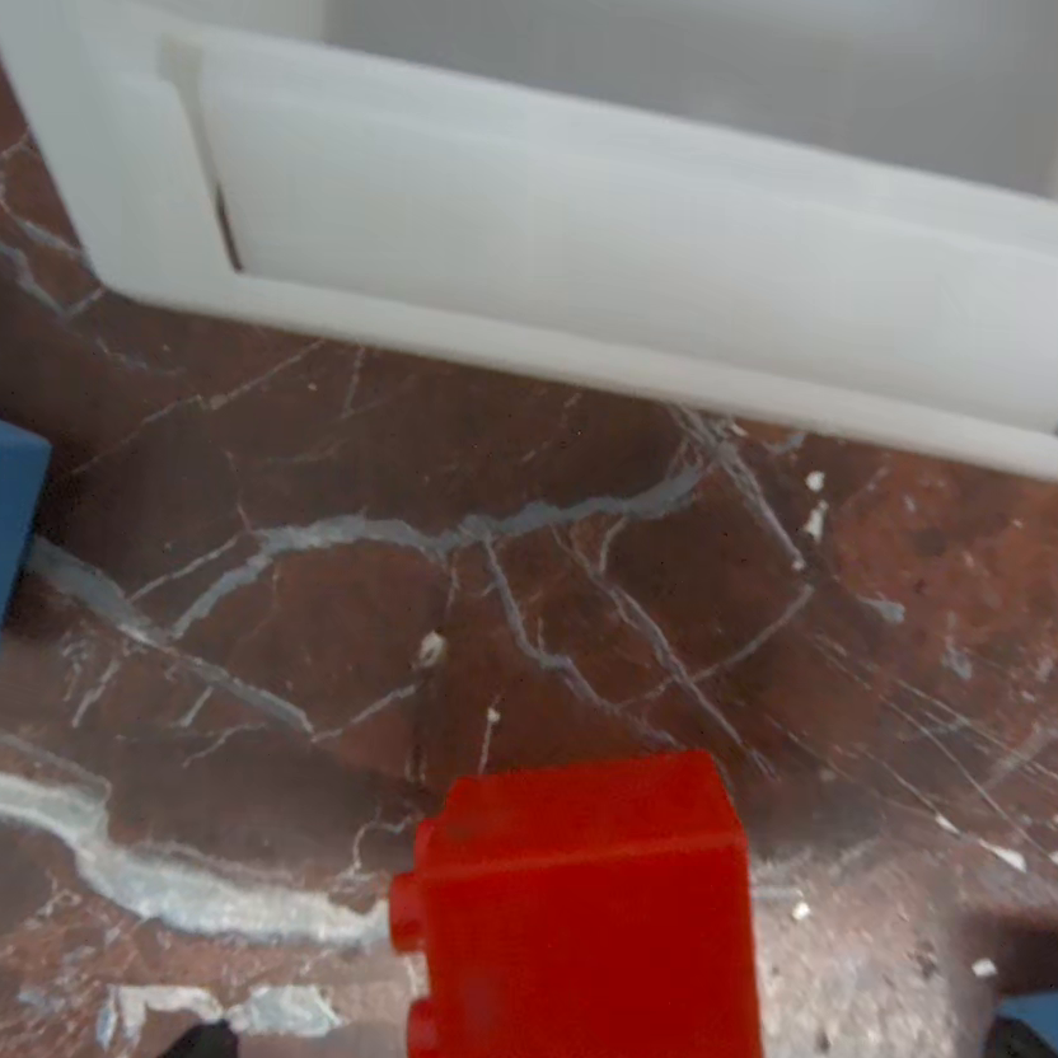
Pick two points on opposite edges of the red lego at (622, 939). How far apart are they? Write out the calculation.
True span ~ 3.8 cm
Endpoints: (428, 961), (750, 925)
Apparent span = sqrt((750 - 428)**2 + (961 - 925)**2) = 324 px
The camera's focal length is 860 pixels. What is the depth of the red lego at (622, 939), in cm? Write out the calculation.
Distance from the camera = focal length * true span / apparent span = 860 * 3.8 / 324 = 10.1 cm
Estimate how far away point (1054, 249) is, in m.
0.078
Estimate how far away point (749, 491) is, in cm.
12.5
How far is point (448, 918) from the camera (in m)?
0.099
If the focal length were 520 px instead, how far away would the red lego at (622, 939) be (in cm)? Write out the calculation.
Distance from the camera = focal length * true span / apparent span = 520 * 3.8 / 324 = 6.1 cm
